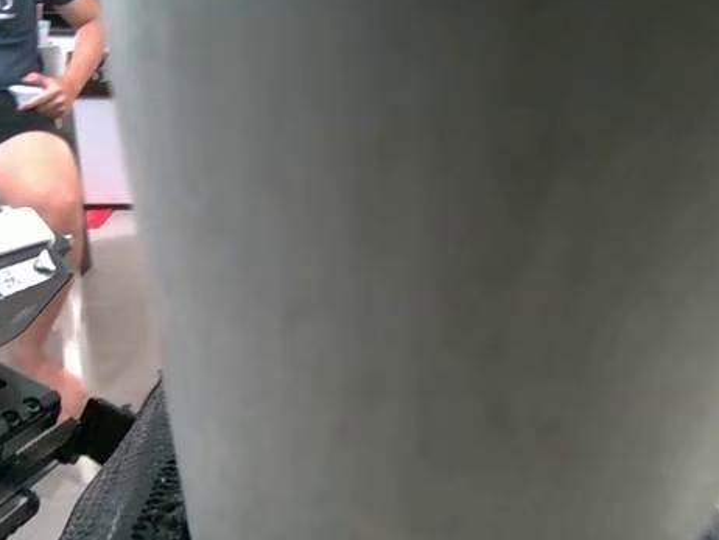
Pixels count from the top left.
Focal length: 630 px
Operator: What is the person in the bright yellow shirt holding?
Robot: The shirt is dark, not yellow; they hold something white.
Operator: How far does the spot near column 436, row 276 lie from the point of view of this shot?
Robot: ~1.8 in
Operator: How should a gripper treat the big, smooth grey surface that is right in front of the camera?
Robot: Back away slowly first to avoid bumping it.
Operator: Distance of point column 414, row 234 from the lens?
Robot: ~1.8 in
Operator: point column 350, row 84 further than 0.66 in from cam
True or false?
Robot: True
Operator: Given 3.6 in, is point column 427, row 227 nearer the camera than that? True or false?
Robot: True
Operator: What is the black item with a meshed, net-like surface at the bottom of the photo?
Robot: A piece of black mesh material
